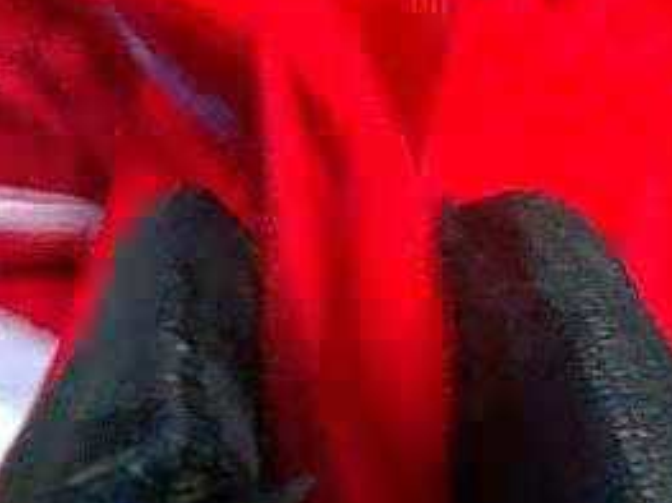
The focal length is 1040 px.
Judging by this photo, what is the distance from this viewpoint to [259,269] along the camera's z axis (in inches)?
3.17

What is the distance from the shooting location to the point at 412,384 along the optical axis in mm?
75

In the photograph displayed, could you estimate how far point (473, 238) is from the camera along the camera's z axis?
8.0 cm

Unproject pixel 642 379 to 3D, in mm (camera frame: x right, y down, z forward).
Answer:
(19, 8, 66)

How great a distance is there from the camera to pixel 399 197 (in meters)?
0.084

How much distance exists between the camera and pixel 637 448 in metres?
0.062

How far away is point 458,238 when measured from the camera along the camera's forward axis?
8.2 cm

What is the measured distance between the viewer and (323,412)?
7.5 cm

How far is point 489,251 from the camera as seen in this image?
0.078 meters

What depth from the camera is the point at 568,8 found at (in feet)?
0.820

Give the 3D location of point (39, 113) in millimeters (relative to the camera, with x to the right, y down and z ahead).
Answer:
(-75, -35, 253)

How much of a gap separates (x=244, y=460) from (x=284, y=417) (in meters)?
0.011

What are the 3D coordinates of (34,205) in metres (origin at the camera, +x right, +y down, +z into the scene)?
(-0.074, -0.011, 0.247)
